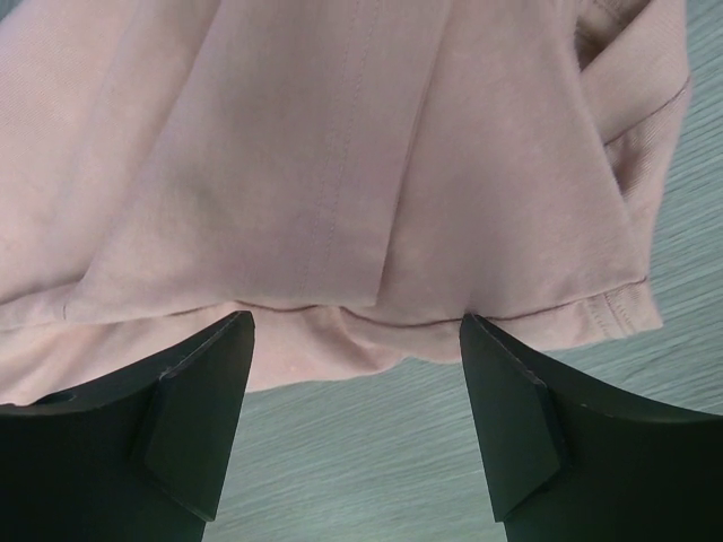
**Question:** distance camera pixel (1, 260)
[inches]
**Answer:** 7.7

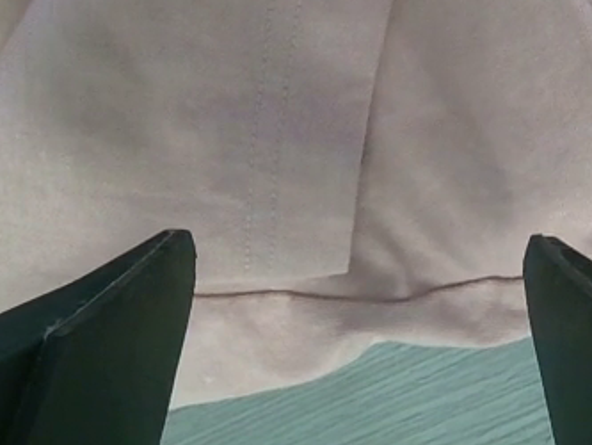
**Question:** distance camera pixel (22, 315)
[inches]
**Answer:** 4.0

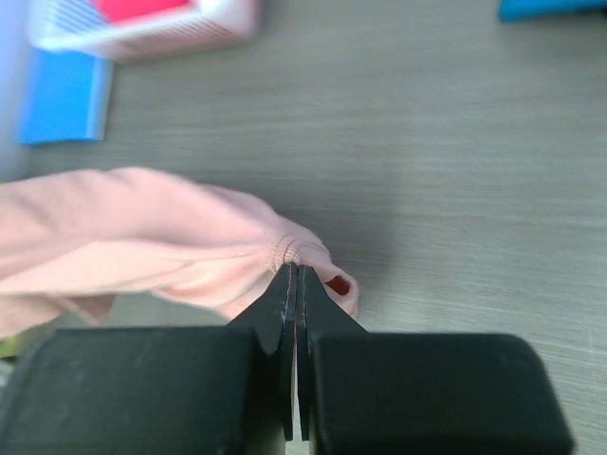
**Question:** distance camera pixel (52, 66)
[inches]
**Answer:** 26.7

